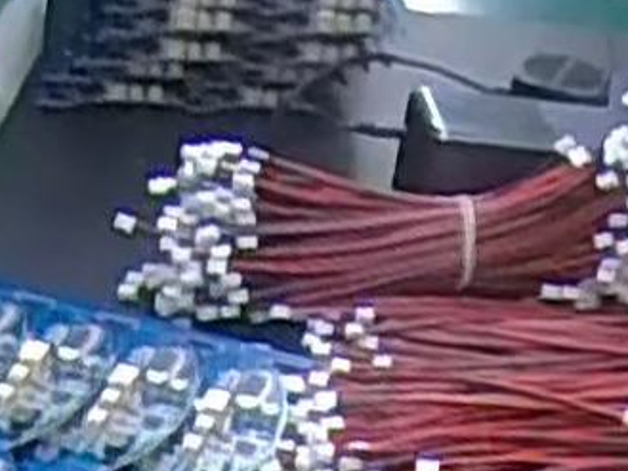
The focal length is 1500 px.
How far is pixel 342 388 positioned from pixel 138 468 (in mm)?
140

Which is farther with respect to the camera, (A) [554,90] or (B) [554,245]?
(A) [554,90]

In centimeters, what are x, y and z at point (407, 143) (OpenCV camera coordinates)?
(3.9, -3.8, 62.1)

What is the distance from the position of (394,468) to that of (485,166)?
0.167 metres

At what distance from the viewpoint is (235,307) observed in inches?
21.73

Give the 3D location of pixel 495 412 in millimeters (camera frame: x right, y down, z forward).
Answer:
(63, 61, 514)

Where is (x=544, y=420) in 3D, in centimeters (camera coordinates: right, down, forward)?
(8.1, 6.5, 51.8)

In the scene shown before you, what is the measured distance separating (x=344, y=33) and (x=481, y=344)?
0.192 m

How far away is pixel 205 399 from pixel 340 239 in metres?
0.157

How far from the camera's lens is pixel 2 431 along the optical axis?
1.292 ft

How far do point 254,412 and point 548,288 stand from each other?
0.637 feet

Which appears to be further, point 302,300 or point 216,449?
point 302,300

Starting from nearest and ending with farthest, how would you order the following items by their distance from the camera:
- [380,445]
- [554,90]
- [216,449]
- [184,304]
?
[216,449] → [380,445] → [184,304] → [554,90]

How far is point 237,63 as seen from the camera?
69.5 centimetres

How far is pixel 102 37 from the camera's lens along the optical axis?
67.4 cm

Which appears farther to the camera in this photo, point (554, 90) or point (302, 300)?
point (554, 90)

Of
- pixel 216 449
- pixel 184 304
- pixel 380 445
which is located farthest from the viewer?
pixel 184 304

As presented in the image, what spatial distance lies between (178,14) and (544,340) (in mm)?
229

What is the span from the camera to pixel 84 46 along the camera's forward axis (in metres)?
0.679

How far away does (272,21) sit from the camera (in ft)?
2.248

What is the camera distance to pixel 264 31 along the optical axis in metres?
0.686

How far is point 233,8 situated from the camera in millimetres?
676

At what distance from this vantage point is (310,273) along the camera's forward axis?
0.556 metres
